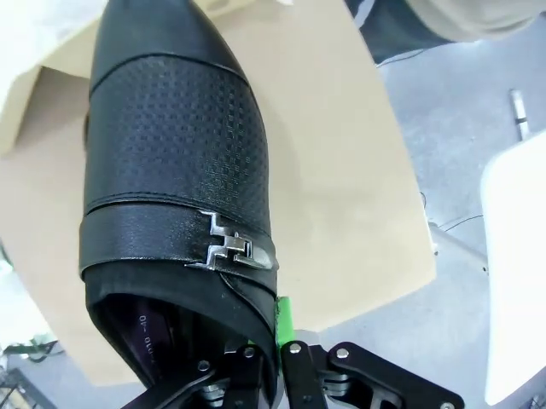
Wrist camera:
Q: Judging by depth only, is point (153, 40) nearer to the viewer than point (50, 380)? Write 1 for yes and 0 for no.
A: 1
Q: I'd like to know how much farther point (457, 344) is than point (102, 100) from where the camera is. Round it.
A: My estimate is 1.34 metres.
Q: Given 0.06 metres, is point (191, 353) nearer the camera than that? Write 1 for yes and 0 for no.
A: 0
